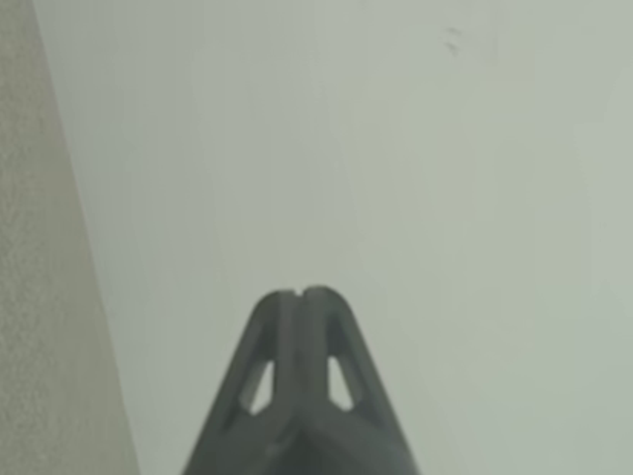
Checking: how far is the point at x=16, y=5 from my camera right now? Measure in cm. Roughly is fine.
I'd estimate 31 cm.
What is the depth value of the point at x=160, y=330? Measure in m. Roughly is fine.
I'd estimate 0.73 m.
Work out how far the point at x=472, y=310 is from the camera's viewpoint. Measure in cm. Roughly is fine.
That's 71 cm.
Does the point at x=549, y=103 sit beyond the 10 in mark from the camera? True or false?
true
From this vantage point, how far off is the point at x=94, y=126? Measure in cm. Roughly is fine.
Its depth is about 62 cm.
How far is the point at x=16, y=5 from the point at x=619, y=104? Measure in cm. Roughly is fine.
Straight line: 47 cm.
